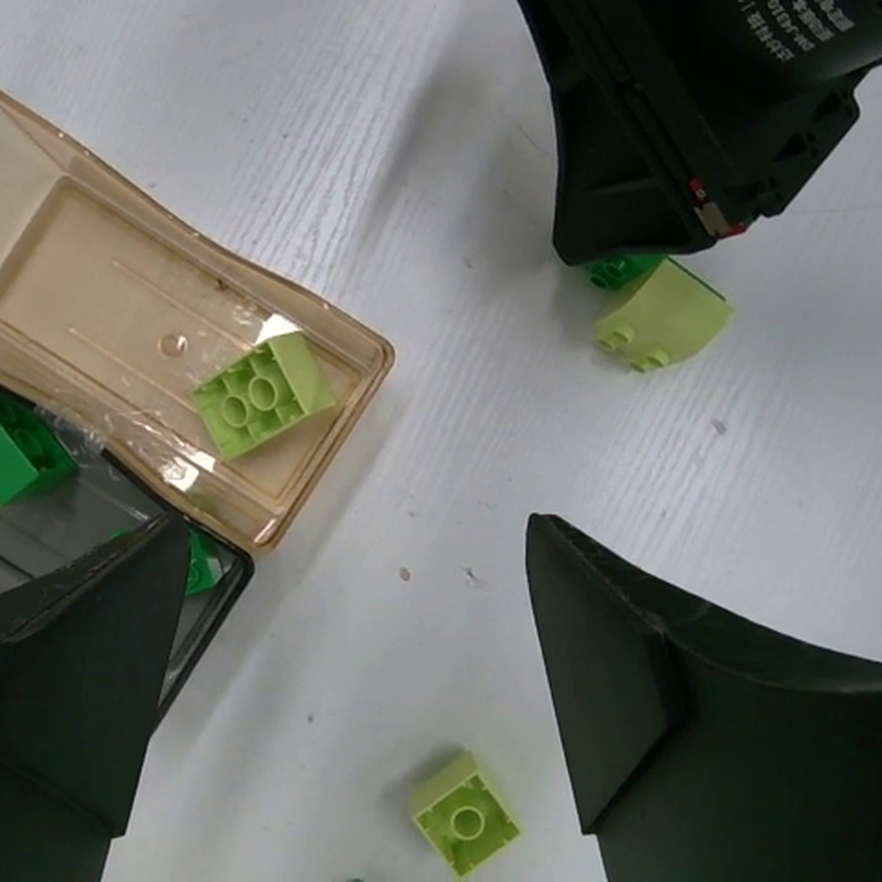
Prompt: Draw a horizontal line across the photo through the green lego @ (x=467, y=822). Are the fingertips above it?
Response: Yes.

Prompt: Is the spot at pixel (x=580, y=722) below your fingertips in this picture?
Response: Yes.

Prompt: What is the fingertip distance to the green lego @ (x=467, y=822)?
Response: Around 18.2 cm to the green lego @ (x=467, y=822).

